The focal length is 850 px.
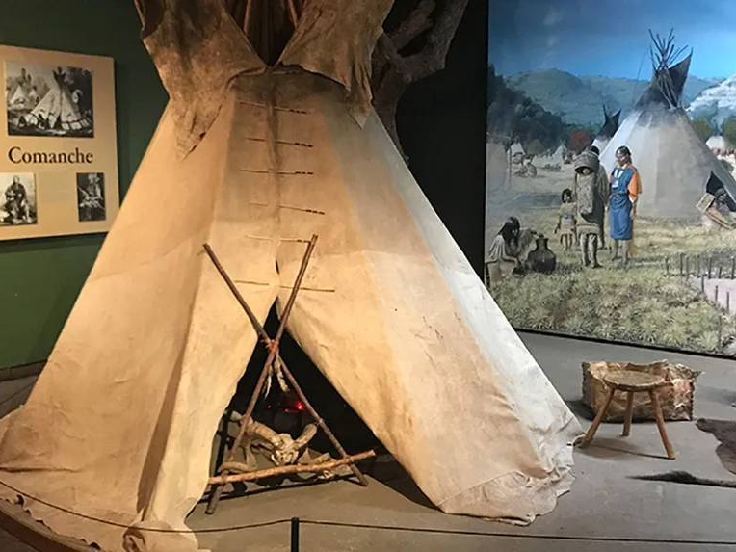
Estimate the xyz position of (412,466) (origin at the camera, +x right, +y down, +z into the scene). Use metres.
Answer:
(0.17, 0.73, 3.24)

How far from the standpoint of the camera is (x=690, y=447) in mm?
4159

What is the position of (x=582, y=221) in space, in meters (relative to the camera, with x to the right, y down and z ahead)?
(1.65, -0.42, 6.58)

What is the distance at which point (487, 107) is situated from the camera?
22.5ft

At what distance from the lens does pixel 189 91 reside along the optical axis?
3650mm

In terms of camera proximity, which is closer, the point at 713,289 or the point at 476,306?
the point at 476,306

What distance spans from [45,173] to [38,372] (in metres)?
1.29

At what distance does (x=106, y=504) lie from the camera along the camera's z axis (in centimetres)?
303

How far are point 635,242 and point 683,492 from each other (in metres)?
3.08

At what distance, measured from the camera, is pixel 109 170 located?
565cm

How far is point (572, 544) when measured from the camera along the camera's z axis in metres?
3.06

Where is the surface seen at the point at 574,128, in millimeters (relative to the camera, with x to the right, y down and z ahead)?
(1579, -1128, 6540)

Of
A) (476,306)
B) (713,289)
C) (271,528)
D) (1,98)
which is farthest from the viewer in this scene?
(713,289)

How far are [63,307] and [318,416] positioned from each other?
287 cm

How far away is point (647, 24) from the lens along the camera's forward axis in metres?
6.15

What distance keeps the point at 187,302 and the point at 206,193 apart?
49cm

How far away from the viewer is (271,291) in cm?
337

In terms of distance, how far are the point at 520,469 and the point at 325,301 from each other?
104cm

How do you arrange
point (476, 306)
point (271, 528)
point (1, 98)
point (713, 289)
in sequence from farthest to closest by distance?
1. point (713, 289)
2. point (1, 98)
3. point (476, 306)
4. point (271, 528)

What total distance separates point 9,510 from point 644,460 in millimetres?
2748

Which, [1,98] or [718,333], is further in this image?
[718,333]

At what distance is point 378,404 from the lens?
3.30 metres

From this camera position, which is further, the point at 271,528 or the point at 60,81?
the point at 60,81
